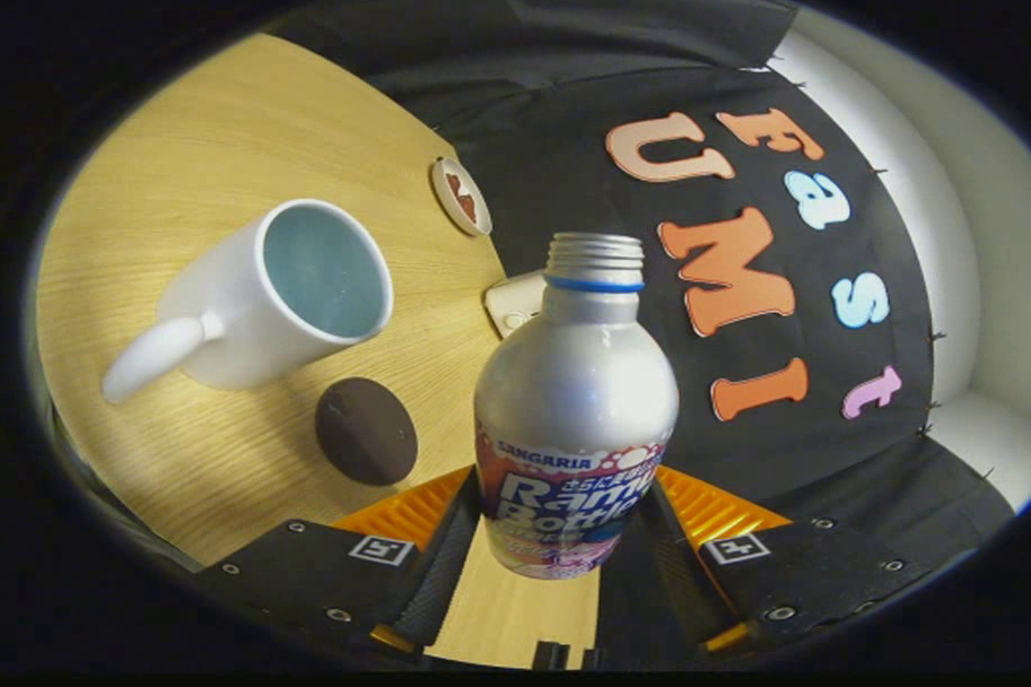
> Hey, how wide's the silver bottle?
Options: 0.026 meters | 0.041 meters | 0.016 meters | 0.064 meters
0.064 meters
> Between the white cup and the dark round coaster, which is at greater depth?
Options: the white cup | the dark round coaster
the dark round coaster
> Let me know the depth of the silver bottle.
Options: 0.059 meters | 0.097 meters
0.097 meters
